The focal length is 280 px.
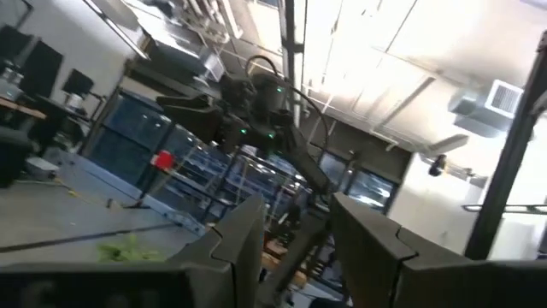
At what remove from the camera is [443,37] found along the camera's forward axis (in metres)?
2.438

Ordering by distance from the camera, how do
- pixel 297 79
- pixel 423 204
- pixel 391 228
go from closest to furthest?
pixel 391 228 → pixel 297 79 → pixel 423 204

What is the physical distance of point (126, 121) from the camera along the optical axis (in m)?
4.941

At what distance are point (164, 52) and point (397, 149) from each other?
14.730ft

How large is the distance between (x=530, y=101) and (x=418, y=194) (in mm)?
4056

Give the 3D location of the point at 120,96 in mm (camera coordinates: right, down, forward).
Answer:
(-2809, -1096, 4977)

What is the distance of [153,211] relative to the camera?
4787 mm

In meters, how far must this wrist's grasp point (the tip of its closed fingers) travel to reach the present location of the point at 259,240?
0.029

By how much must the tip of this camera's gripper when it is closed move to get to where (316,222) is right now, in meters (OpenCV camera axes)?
(0.093, 0.143, 0.582)

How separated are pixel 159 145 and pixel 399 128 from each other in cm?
403.6

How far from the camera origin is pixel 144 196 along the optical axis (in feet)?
15.586

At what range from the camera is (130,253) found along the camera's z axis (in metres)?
0.553

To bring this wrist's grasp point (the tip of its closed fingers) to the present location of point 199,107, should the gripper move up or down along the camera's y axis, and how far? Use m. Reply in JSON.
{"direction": "up", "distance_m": 0.102}

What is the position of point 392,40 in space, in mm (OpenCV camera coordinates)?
(1167, -1153, 2729)

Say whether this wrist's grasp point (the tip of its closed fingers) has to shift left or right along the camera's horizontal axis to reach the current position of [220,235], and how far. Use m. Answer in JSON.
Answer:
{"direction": "left", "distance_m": 0.024}

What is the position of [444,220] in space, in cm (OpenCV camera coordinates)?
(249.9, 93.9, 406.4)

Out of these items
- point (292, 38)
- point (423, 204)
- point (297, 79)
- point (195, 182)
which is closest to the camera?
point (292, 38)

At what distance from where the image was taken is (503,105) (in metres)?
2.460

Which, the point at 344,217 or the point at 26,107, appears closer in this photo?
the point at 344,217

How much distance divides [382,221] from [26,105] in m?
4.128

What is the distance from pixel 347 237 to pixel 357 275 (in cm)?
1.1

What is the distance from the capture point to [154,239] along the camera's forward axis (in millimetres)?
3617

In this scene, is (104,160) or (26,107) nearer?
(26,107)

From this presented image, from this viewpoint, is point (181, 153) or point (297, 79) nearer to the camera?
point (297, 79)

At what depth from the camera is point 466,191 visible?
4133 millimetres

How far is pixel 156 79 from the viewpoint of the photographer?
5.003m

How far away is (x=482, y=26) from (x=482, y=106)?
27.63 inches
